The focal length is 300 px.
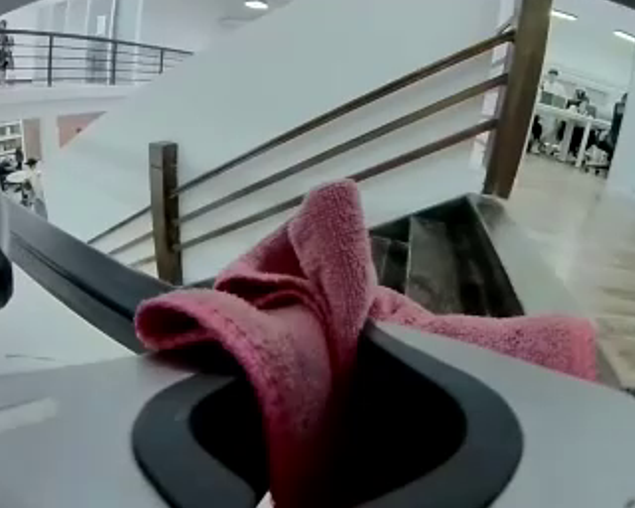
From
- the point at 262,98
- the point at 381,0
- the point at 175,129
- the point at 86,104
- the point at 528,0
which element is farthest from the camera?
the point at 86,104

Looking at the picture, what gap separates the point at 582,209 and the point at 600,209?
0.220 meters

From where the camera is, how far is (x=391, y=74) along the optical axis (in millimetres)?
1139

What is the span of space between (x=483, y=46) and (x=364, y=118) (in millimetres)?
626

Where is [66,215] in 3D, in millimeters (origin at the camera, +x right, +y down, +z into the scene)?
(-2468, -247, 2482)

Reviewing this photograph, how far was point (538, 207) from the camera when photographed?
1147 mm

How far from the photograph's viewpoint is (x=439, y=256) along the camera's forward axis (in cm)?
100.1

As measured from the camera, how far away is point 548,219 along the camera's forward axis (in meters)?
1.018

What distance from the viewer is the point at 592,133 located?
2.809 metres

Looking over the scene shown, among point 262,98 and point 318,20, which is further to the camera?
point 262,98

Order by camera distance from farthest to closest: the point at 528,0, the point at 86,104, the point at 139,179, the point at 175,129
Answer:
the point at 86,104
the point at 139,179
the point at 175,129
the point at 528,0

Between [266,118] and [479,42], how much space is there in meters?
1.105

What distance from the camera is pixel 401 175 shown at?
1.322 m

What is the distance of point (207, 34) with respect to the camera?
5.516 meters

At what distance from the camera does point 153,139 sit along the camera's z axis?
68.99 inches

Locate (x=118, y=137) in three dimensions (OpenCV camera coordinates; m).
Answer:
(-1.484, -0.772, 1.861)

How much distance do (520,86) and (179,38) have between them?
677.9cm

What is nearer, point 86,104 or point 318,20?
point 318,20

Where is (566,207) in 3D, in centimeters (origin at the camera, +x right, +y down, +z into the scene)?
(124.9, -17.1, 120.7)

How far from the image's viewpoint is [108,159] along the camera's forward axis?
1.984m

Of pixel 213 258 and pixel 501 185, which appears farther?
pixel 213 258

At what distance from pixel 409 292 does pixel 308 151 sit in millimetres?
921

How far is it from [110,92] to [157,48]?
4.730ft
